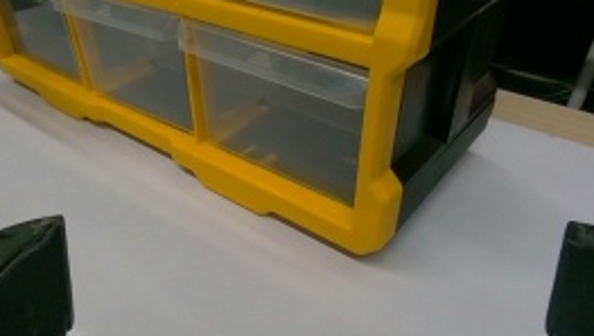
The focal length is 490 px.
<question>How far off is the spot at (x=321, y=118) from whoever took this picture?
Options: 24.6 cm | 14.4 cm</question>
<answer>24.6 cm</answer>
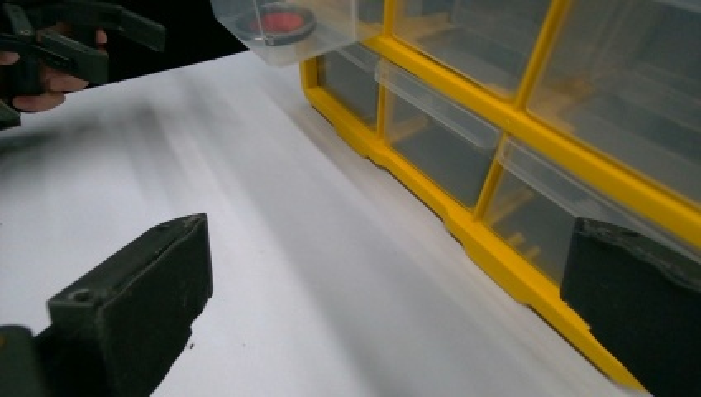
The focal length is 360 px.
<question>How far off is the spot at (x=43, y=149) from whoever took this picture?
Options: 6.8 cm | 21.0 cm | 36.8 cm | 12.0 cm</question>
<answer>36.8 cm</answer>
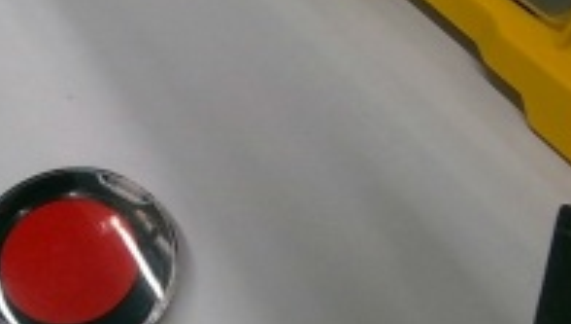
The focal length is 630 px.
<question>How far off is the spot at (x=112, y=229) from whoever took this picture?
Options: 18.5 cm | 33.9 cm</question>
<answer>18.5 cm</answer>
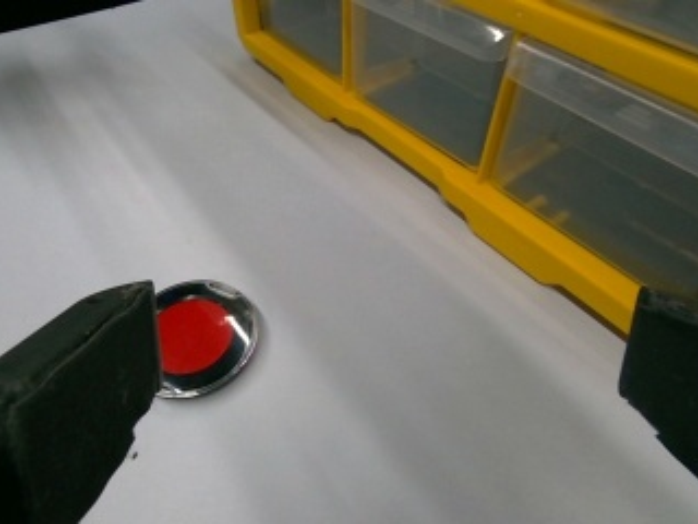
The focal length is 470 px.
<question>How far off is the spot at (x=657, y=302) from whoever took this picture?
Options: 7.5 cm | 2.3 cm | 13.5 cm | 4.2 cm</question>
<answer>7.5 cm</answer>
